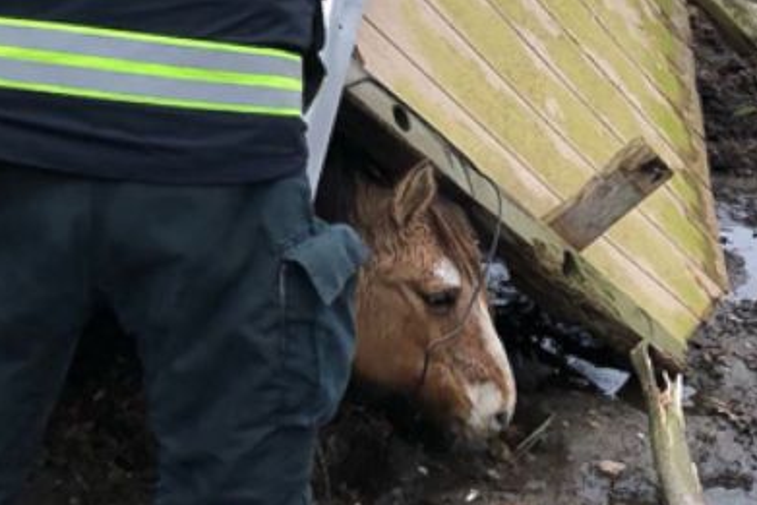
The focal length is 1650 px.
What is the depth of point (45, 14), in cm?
219.2
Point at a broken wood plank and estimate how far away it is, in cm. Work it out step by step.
Location: (517, 225)
Edges: (347, 86), (680, 368)
Apparent span = √((680 − 347)² + (368 − 86)²) = 436 px
True span ≈ 80.8 cm
Distance = focal length × true span / apparent span = 1650 × 80.8 / 436 = 305.8 cm
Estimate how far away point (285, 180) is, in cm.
266.7
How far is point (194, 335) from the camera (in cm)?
258.6
